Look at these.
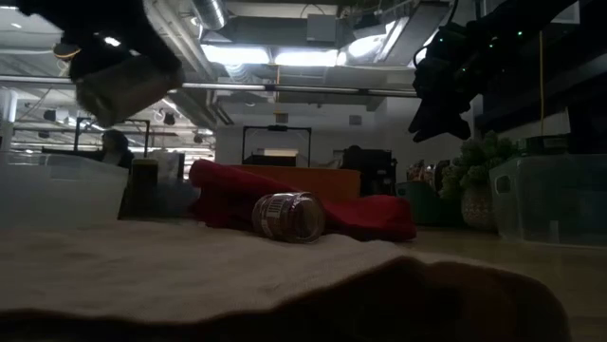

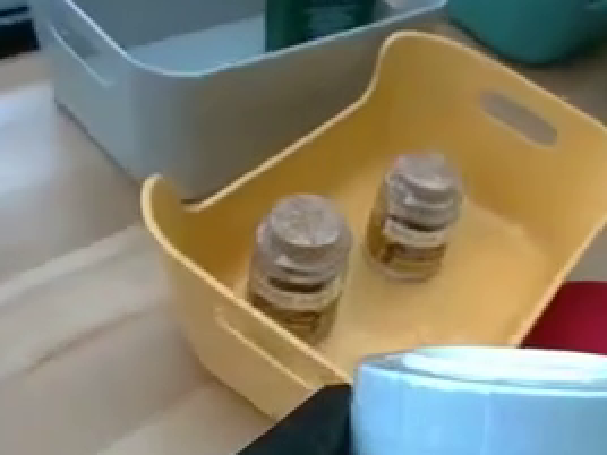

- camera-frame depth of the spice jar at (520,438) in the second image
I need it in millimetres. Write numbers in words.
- Seventy-two millimetres.
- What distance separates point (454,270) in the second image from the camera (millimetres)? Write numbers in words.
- Three hundred seventy-two millimetres.
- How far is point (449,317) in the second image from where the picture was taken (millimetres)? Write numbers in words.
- Three hundred fifty millimetres.
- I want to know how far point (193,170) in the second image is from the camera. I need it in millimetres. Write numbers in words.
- Three hundred seventy-one millimetres.
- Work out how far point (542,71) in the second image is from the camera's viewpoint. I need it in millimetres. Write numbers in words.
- Five hundred twenty-six millimetres.
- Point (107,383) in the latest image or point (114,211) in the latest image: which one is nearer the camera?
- Point (107,383) in the latest image.
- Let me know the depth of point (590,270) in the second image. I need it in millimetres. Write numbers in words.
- Three hundred ninety-one millimetres.
